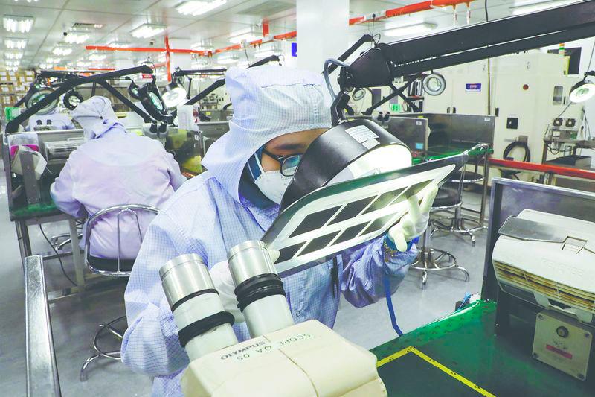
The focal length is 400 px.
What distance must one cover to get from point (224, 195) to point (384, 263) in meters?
0.49

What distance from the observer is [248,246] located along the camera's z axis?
545mm

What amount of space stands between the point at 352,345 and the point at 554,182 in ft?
14.5

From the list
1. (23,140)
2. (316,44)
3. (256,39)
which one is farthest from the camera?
(256,39)

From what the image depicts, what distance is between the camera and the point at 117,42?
10.8 meters

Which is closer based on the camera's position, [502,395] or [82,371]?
[502,395]

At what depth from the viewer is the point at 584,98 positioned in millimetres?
4246

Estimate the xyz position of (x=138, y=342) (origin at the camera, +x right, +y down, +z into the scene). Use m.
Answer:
(-0.35, 0.32, 0.89)

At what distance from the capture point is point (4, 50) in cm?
1170

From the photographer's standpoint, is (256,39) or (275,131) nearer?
(275,131)

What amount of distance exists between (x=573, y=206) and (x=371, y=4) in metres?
6.53

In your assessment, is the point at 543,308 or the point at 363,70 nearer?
the point at 363,70

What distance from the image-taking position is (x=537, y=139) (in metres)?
5.38

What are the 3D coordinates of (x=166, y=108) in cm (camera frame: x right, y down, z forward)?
(-119, -82, 368)

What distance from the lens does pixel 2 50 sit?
1168 centimetres

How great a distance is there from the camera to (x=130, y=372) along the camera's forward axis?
2.43 metres

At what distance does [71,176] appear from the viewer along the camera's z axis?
2.53m

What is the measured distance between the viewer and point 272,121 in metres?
1.02

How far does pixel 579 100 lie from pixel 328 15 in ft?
9.66

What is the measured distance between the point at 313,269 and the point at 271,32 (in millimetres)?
9475

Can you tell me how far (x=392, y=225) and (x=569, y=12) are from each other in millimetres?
523

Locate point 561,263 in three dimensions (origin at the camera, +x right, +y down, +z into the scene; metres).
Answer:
(0.64, 0.16, 0.97)

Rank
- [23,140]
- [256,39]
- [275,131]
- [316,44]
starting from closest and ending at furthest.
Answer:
[275,131] < [23,140] < [316,44] < [256,39]
